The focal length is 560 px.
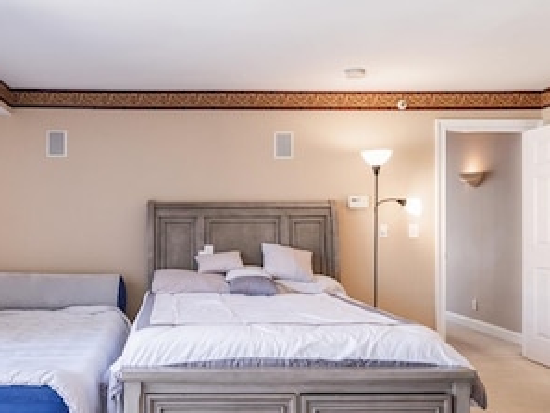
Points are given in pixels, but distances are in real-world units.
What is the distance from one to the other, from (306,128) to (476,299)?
3175mm

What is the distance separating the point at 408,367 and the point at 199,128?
300 centimetres

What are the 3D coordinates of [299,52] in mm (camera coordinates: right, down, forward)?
(145, -1093, 4047)

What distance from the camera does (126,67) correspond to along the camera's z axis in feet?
13.9

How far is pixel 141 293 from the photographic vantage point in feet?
16.2

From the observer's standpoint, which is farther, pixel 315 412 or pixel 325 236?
pixel 325 236

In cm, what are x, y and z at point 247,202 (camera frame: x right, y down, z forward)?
(-28, -3, 507)

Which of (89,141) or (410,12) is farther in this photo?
(89,141)

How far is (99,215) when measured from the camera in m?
4.90

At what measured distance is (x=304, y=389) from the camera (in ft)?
9.02

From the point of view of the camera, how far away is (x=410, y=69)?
4.62 m

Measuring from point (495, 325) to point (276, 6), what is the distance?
478 centimetres

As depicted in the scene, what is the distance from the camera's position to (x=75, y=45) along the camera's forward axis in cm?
364

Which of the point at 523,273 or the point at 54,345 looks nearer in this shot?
the point at 54,345

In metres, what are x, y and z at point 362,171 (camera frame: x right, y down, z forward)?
(0.76, -0.33, 5.35)

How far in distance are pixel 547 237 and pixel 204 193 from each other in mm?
2973

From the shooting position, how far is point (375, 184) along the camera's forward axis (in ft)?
17.5

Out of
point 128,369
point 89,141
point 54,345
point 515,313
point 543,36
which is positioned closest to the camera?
point 128,369

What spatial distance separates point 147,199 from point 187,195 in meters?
0.37

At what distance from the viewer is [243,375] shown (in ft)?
8.84

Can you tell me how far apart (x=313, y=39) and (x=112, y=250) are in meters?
2.55

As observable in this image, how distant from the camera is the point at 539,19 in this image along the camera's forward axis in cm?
358

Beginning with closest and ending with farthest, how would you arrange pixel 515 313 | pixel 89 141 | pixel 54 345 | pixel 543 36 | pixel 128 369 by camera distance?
pixel 128 369 → pixel 54 345 → pixel 543 36 → pixel 89 141 → pixel 515 313
